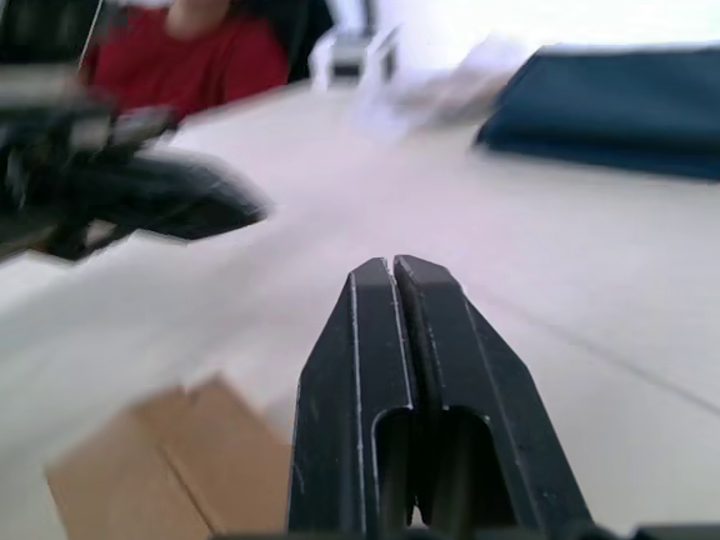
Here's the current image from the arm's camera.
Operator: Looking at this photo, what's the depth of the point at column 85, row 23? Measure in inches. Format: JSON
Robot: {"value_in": 8.0}
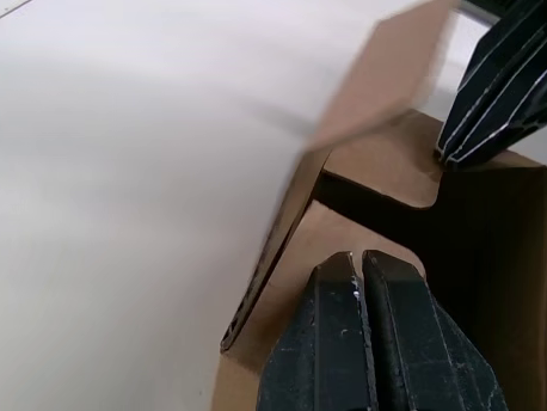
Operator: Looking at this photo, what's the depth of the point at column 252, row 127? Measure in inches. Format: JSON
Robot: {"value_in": 8.4}
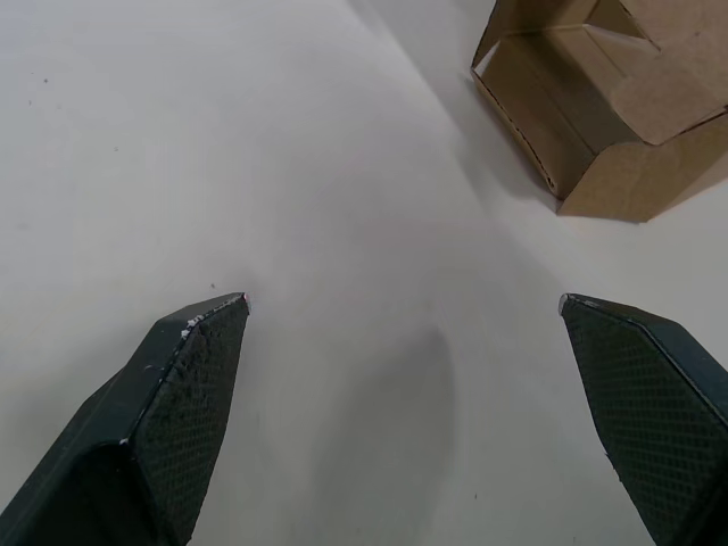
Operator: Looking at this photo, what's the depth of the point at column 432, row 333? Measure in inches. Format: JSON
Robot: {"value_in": 4.8}
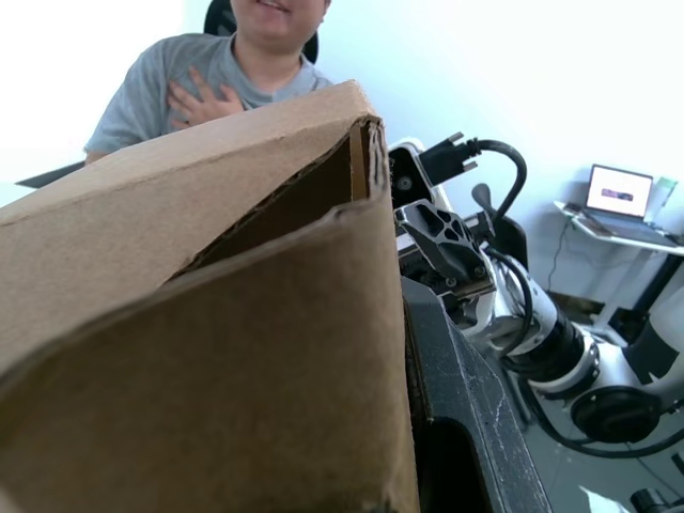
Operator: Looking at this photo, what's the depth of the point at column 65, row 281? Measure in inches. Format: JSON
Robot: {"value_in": 2.7}
